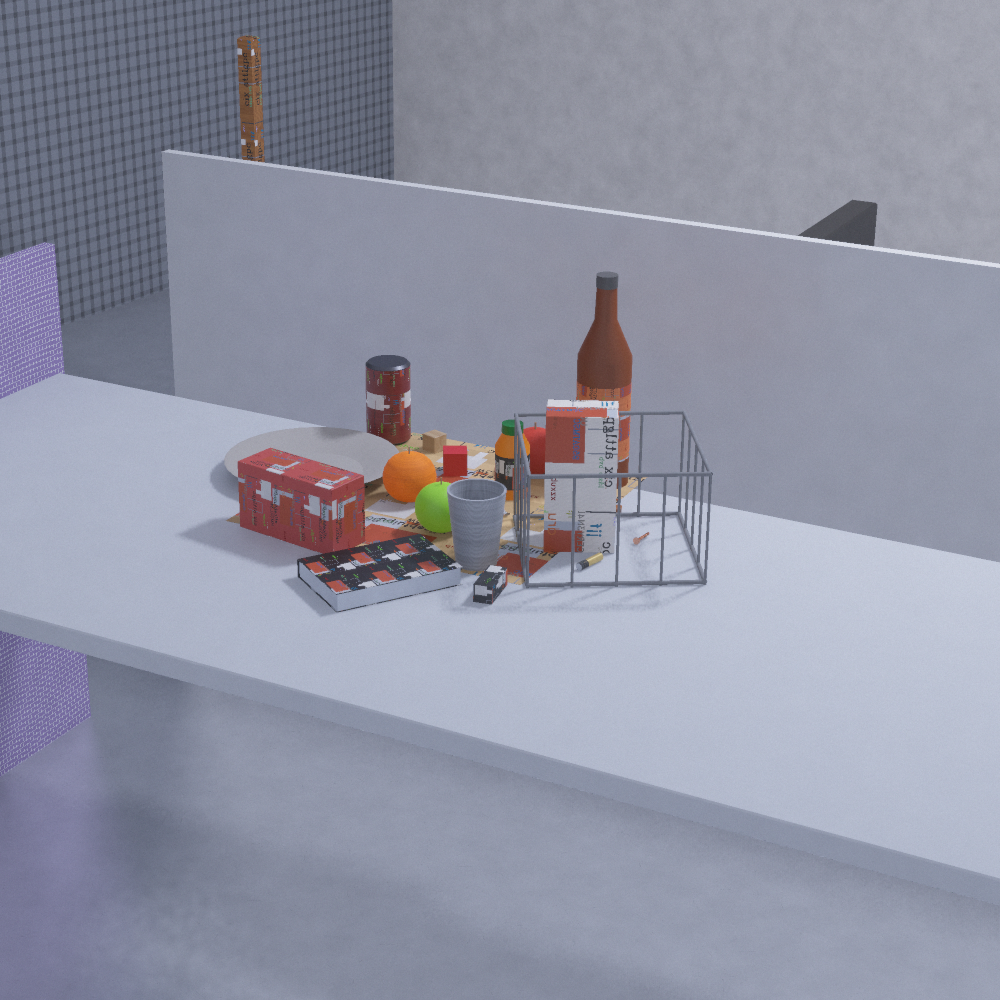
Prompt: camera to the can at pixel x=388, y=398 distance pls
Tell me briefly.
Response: The depth is 10 ft.

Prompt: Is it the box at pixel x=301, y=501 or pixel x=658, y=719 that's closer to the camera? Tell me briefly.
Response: Pixel x=658, y=719, it seems.

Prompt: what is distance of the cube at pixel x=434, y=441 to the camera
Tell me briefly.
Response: Close to 10 ft.

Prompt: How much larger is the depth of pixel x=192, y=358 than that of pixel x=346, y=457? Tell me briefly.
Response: That's about 2 ft.

